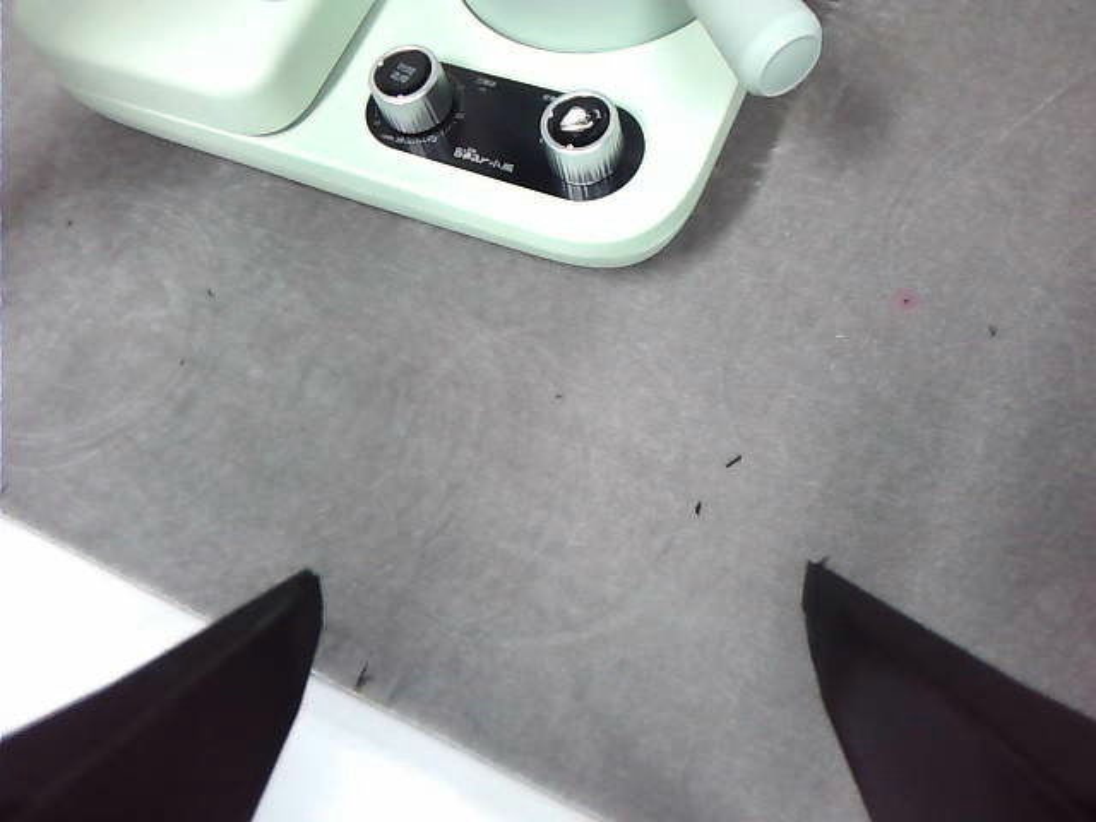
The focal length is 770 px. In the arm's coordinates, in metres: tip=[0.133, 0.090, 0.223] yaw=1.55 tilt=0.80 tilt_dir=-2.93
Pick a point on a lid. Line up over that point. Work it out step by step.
Lid: pixel (237, 67)
Going straight down, the gripper lands at: (676, 682)
Offset right in the picture ≈ -0.173 m
Offset up in the picture ≈ 0.251 m
Picture right, in the arm's axes = (cos(yaw), sin(yaw)) = (cos(1.55), sin(1.55)) = (0.021, 1.000)
Picture up, in the arm's axes = (-sin(yaw), cos(yaw)) = (-1.000, 0.021)
Move = offset right × picture right + offset up × picture up = -0.173 × (0.021, 1.000) + 0.251 × (-1.000, 0.021) = (-0.255, -0.168) m
Target = tip + move = (0.133, 0.090) + (-0.255, -0.168) = (-0.122, -0.078) m
Distance to move = √((-0.255)² + (-0.168)²) = 0.305 m
Lined up before moving (within 0.02 m)? 0.305 ≥ 0.02, so no
